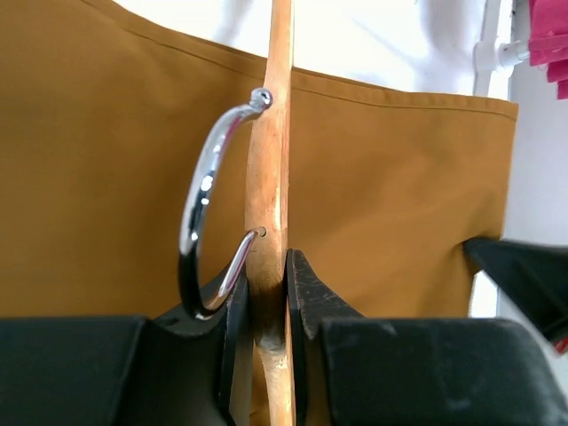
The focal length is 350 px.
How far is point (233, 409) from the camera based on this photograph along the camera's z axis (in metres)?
0.078

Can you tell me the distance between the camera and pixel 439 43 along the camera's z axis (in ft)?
1.343

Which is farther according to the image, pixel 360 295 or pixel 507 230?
pixel 507 230

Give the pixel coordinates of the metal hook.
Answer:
[203, 203]

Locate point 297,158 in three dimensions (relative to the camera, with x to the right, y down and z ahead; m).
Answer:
(0.008, -0.043, 0.250)

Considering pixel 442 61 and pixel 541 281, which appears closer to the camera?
pixel 541 281

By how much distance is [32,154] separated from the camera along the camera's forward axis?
161mm

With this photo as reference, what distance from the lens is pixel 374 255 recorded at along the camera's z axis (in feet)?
0.900

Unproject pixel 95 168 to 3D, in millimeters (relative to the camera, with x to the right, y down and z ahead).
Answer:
(-97, -25, 176)

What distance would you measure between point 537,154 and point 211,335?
66.9cm

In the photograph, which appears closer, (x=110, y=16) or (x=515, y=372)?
(x=515, y=372)

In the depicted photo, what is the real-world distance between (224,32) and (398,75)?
0.201 meters

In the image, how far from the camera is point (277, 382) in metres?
0.126

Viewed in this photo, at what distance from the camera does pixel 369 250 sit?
0.273m

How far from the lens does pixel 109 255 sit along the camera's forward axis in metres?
0.173

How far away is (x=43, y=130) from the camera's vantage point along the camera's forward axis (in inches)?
6.44

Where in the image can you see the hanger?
[268,186]

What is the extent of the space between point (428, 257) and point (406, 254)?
20mm

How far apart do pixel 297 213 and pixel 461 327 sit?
0.213 meters
